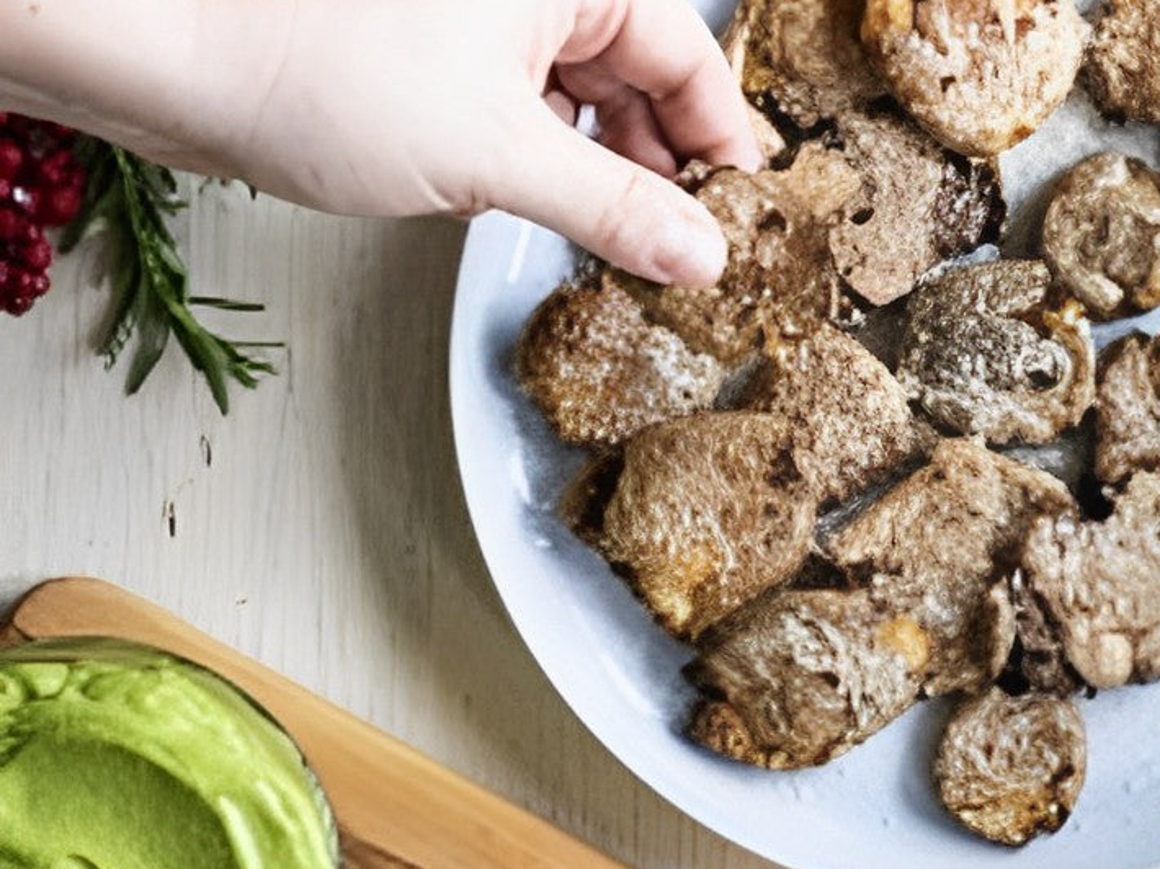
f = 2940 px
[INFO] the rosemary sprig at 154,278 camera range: 738 millimeters.
